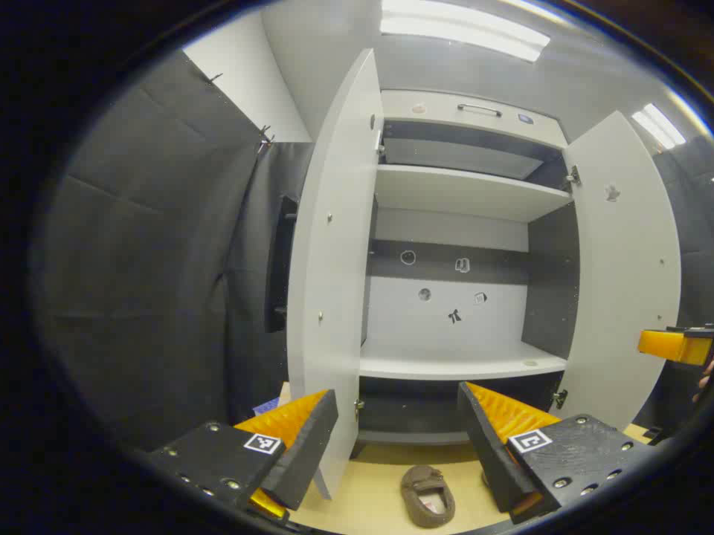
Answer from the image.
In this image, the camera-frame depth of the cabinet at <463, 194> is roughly 0.501 metres.
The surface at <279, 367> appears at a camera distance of 0.899 metres.
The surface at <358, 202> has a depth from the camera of 0.324 metres.
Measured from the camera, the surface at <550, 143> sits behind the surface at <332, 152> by 0.202 metres.
